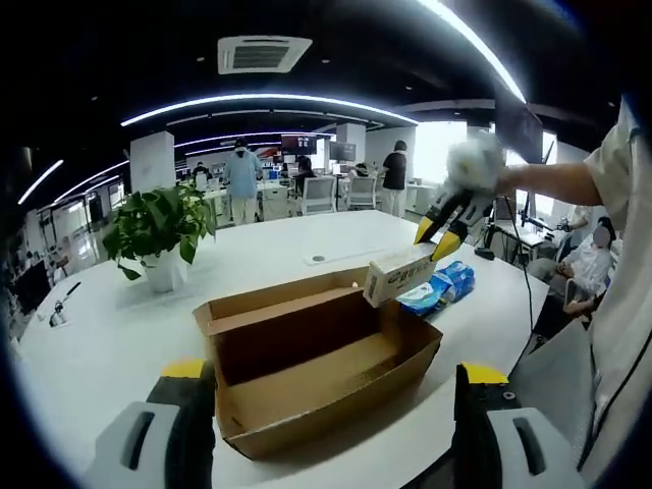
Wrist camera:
The distance between the lens and the carton at column 399, row 275 is 25.9 centimeters.
In this photo, of the brown cardboard shoe box at column 306, row 371 and the soft blue pack at column 440, row 284, the one closer to the camera is the brown cardboard shoe box.
The camera depth at pixel column 276, row 206 is 300.1 centimeters.
In camera coordinates, the potted plant at column 158, row 229 has a depth of 34.7 centimeters.
Judging by eye, pixel column 355, row 133 is 535.2 centimeters from the camera.
